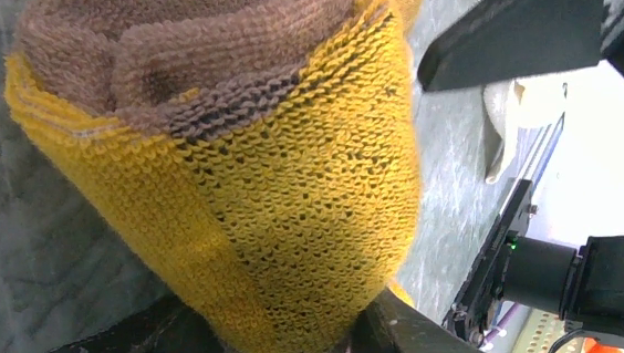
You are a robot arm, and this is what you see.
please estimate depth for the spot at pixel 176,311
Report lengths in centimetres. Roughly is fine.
10 centimetres

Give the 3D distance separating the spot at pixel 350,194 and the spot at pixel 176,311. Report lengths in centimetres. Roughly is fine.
4 centimetres

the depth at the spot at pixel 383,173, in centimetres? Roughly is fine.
8 centimetres

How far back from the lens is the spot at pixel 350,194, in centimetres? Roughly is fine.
8 centimetres

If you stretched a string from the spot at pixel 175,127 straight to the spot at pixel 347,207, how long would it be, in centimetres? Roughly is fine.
3 centimetres

